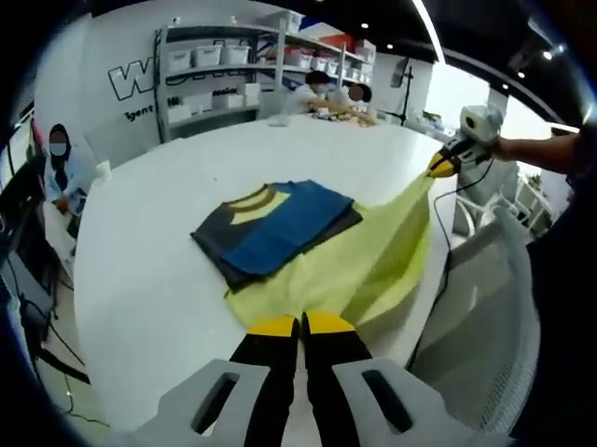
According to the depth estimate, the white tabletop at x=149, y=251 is 11.8 inches from the camera.
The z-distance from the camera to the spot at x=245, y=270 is 11.2 inches.
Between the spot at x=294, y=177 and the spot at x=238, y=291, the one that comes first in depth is the spot at x=238, y=291.
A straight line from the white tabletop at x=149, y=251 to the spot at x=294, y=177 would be 16.2 inches long.
